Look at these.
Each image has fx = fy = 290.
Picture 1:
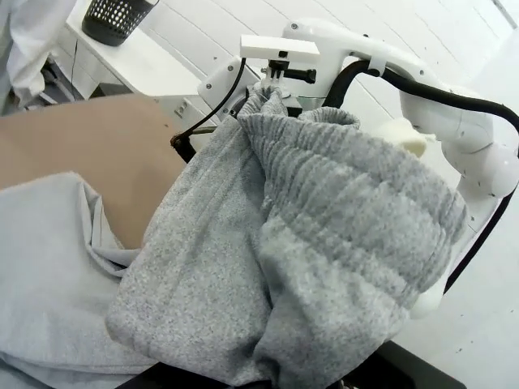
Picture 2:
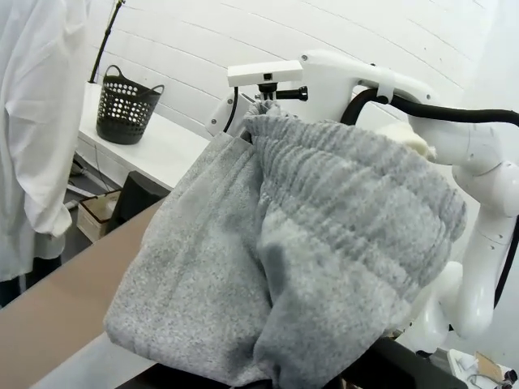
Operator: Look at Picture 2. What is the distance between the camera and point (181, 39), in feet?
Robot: Around 5ft.
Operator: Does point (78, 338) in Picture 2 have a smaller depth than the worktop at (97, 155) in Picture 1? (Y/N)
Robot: Y.
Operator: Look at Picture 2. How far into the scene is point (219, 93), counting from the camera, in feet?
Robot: Around 6ft.
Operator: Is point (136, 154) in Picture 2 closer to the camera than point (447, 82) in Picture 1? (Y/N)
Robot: Y.
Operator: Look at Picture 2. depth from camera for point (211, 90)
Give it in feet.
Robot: Around 6ft.
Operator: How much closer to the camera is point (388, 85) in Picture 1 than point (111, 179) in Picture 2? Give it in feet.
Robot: 2ft.
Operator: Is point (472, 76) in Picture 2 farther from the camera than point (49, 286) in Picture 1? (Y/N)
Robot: Y.
